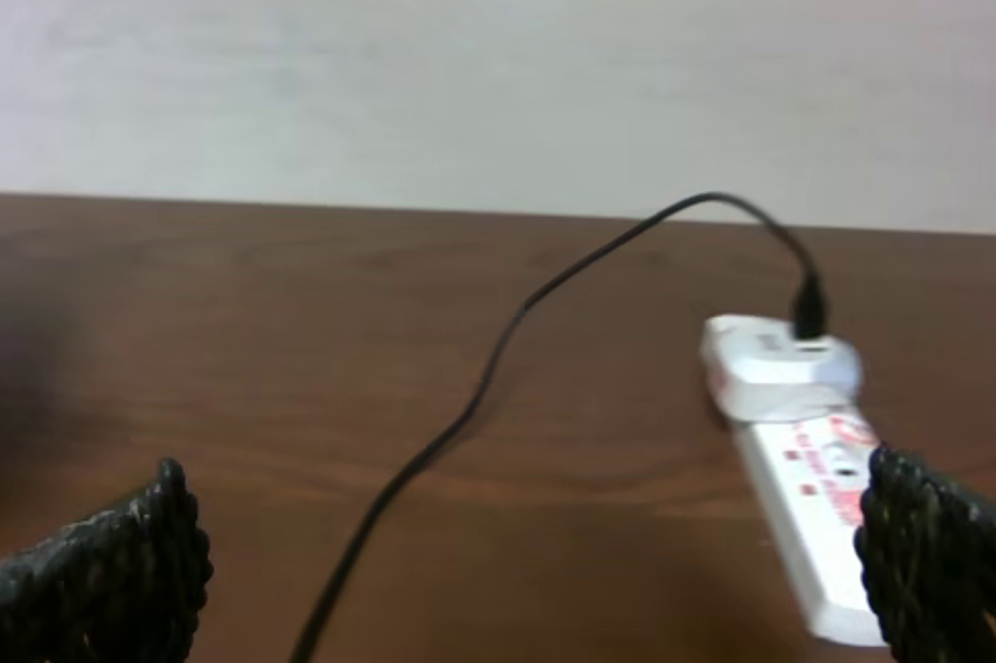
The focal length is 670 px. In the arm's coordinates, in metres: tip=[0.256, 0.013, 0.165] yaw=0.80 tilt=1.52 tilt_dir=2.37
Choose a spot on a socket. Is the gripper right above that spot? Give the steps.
Socket: pixel (813, 521)
Spot straight below the gripper: below the image
Gap right in the image ≈ 0.129 m
Gap up in the image ≈ 0.140 m
Image right, in the arm's axes = (cos(yaw), sin(yaw)) = (cos(0.80), sin(0.80)) = (0.697, 0.717)
Image up, in the arm's axes = (-sin(yaw), cos(yaw)) = (-0.717, 0.697)
Move = gap right · image right + gap up · image up = 0.129 · (0.697, 0.717) + 0.140 · (-0.717, 0.697) = (-0.010, 0.190) m
Goal = tip + move = (0.256, 0.013) + (-0.010, 0.190) = (0.246, 0.203) m
Distance to move = √((-0.010)² + 0.190²) = 0.190 m
Lined up (within 0.02 m)? 0.190 ≥ 0.02, so no
